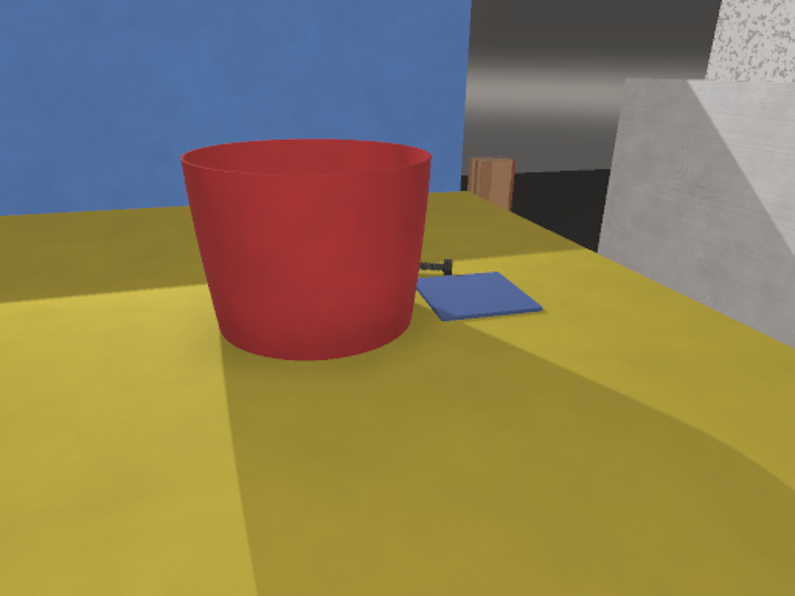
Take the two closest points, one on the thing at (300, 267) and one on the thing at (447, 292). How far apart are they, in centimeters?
roughly 2 centimetres
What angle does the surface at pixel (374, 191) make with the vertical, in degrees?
roughly 2°
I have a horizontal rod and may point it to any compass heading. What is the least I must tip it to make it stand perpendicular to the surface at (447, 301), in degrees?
roughly 90°
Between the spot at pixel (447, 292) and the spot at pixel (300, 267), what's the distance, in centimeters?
roughly 19 centimetres
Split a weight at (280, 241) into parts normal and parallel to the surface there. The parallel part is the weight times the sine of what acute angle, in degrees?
roughly 86°
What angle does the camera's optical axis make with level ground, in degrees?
roughly 23°
